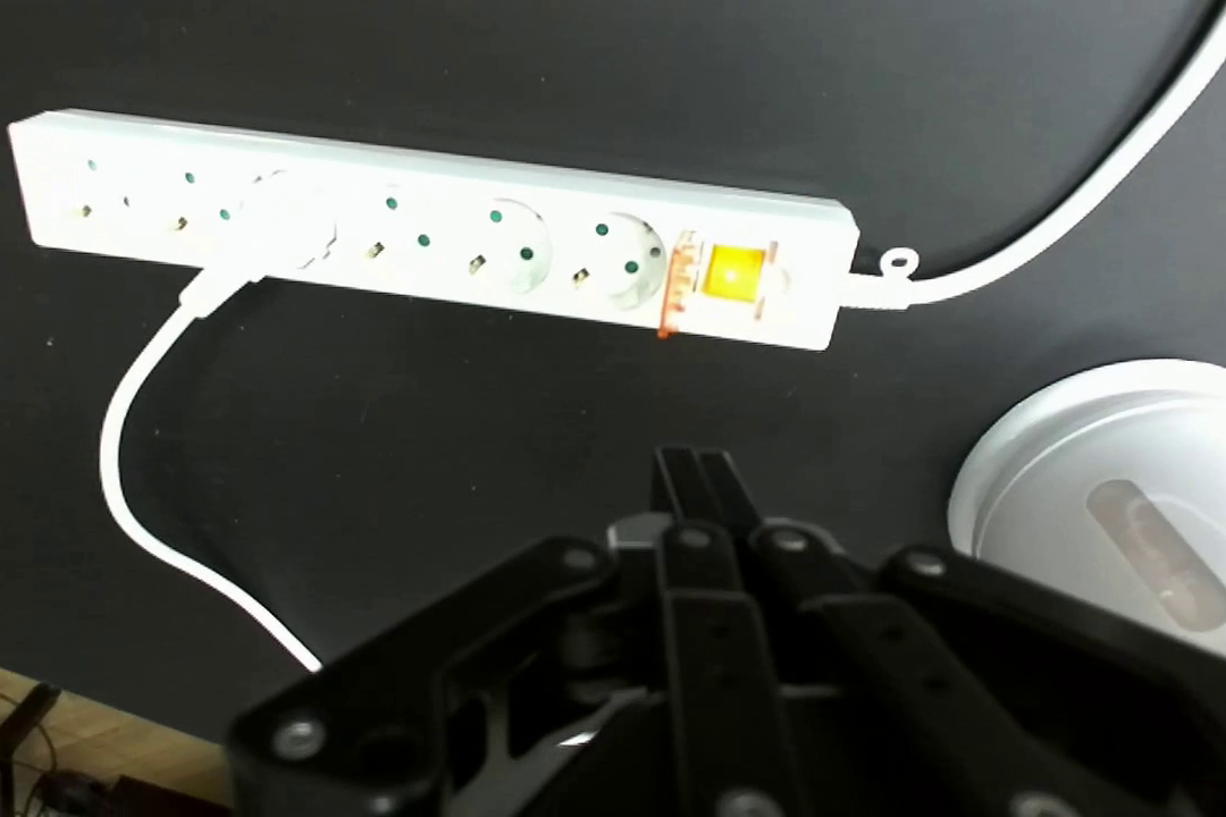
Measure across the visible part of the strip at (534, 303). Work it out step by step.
Physical size ≈ 32.4 cm
Edge pixels: (37, 243), (830, 339)
Size in the image = √((830 − 37)² + (339 − 243)²) = 799 px
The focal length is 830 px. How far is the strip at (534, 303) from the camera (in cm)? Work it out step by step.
Distance from the camera = focal length × physical size / size in the image = 830 × 32.4 / 799 = 33.7 cm
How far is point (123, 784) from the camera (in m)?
1.834
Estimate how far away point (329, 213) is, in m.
0.317
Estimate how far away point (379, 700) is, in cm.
9.1
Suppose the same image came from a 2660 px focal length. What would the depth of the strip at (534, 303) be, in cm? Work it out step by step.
Distance from the camera = focal length × physical size / size in the image = 2660 × 32.4 / 799 = 107.9 cm
